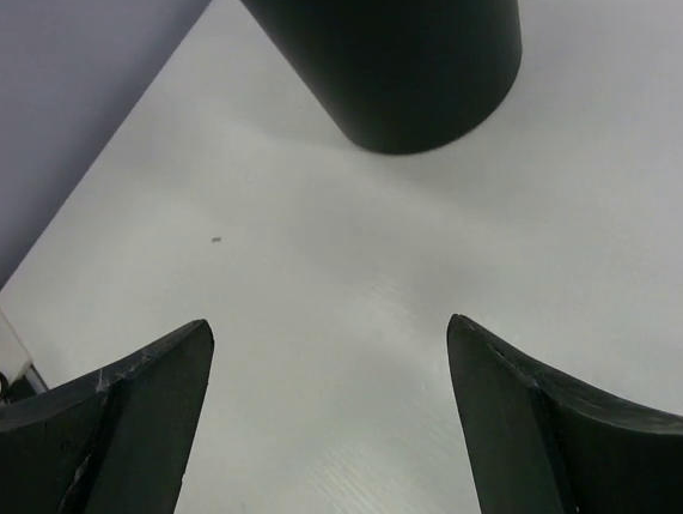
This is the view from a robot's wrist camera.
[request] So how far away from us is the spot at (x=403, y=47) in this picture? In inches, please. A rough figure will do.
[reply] 12 inches.
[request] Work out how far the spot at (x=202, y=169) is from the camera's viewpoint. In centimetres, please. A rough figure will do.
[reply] 51 centimetres.
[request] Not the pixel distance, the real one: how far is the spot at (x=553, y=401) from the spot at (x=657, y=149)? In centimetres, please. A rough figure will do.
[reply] 31 centimetres.
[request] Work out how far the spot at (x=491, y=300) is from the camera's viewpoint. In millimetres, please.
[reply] 324 millimetres.
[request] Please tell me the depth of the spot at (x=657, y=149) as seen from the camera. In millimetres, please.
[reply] 315 millimetres.
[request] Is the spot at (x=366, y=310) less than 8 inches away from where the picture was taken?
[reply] No.
